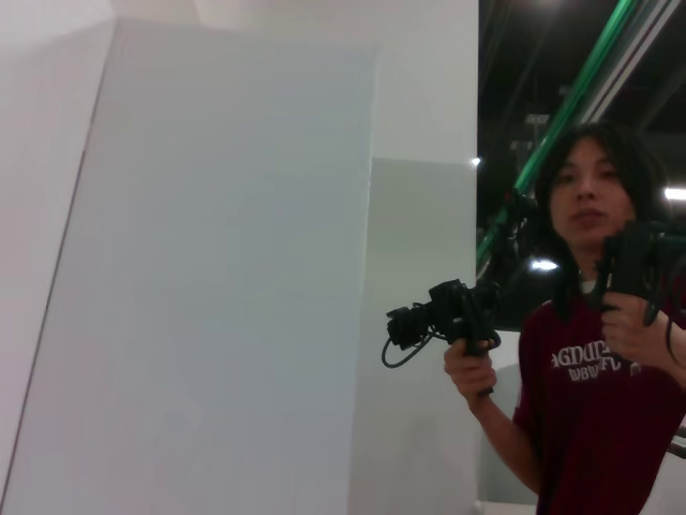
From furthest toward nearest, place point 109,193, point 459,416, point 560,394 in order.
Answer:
point 459,416 → point 560,394 → point 109,193

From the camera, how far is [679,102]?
3.965m

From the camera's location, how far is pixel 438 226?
1869 mm

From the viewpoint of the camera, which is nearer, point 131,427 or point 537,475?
point 131,427

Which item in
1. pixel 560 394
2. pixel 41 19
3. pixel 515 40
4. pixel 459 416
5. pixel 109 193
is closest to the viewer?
pixel 41 19

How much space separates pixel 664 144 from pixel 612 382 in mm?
3362

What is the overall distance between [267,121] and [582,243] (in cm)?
58.9

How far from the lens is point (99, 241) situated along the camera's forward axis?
851 mm

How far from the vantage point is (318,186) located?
897 millimetres

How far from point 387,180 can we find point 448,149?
0.708ft

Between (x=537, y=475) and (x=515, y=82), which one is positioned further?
(x=515, y=82)

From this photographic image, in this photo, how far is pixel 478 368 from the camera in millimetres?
1058

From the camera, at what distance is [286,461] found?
777mm

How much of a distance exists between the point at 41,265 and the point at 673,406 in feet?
3.062

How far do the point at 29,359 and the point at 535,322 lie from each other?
2.825ft

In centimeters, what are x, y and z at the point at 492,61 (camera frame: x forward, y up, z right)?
(398.5, 120.5, 94.8)

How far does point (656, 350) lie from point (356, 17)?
1555 mm

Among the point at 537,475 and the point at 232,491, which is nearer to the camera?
the point at 232,491

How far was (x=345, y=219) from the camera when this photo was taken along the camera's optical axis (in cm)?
88.4

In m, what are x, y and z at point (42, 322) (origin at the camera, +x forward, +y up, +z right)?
(0.809, -0.076, -0.361)

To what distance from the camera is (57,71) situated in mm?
805

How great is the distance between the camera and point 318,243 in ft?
2.853

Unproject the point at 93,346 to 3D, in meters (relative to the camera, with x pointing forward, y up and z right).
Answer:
(0.808, -0.105, -0.298)
